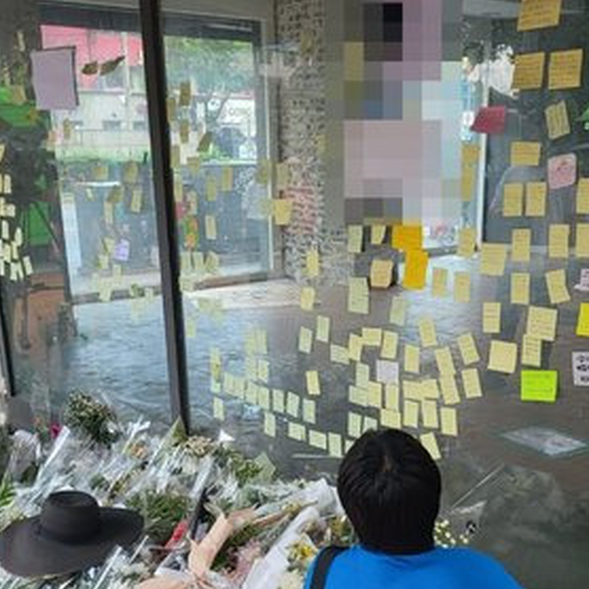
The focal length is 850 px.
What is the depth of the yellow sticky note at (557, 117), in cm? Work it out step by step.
Opposite edges: (554, 102), (560, 138)
Physical size ~ 11.8 cm
Size in pixels = sqrt((560 - 554)**2 + (138 - 102)**2) = 36 px
Distance = focal length * physical size / size in pixels = 850 * 11.8 / 36 = 278.6 cm
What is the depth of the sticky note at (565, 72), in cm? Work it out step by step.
Opposite edges: (565, 50), (565, 89)
Physical size ~ 12.5 cm
Size in pixels = 89 - 50 = 39 px
Distance = focal length * physical size / size in pixels = 850 * 12.5 / 39 = 272.4 cm
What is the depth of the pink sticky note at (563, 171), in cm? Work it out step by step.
Opposite edges: (561, 154), (561, 188)
Physical size ~ 11.3 cm
Size in pixels = 188 - 154 = 34 px
Distance = focal length * physical size / size in pixels = 850 * 11.3 / 34 = 282.5 cm
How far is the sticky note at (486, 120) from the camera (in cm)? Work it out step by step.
Opposite edges: (470, 125), (505, 125)
Physical size ~ 11.9 cm
Size in pixels = 505 - 470 = 35 px
Distance = focal length * physical size / size in pixels = 850 * 11.9 / 35 = 289.0 cm
